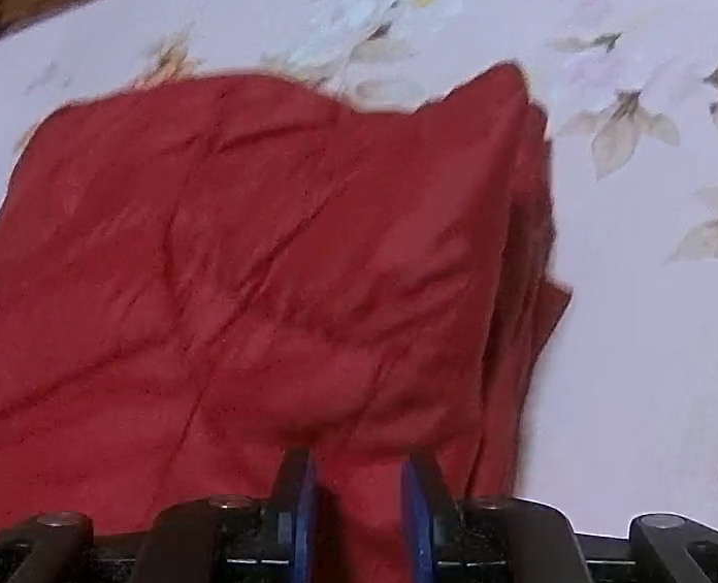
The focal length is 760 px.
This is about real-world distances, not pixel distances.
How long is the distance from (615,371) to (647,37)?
193 millimetres

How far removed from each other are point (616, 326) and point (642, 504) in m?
0.06

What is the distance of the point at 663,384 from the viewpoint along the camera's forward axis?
0.674 feet

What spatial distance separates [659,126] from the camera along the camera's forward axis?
0.28 meters

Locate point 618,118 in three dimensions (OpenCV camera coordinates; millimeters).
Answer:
(107, -71, 297)

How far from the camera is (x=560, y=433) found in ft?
0.69

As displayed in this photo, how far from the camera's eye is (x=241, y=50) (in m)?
0.48

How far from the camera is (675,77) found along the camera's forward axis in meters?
0.30

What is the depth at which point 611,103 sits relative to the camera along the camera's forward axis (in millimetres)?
306

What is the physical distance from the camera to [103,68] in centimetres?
56.9

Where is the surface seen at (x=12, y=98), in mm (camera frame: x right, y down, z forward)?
(-311, -173, 626)

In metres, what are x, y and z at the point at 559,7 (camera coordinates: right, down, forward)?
(0.106, -0.149, 0.377)

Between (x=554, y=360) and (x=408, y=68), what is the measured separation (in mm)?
211

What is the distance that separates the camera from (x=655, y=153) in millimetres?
274

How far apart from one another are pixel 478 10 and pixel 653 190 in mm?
193

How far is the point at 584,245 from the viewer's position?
0.837 ft
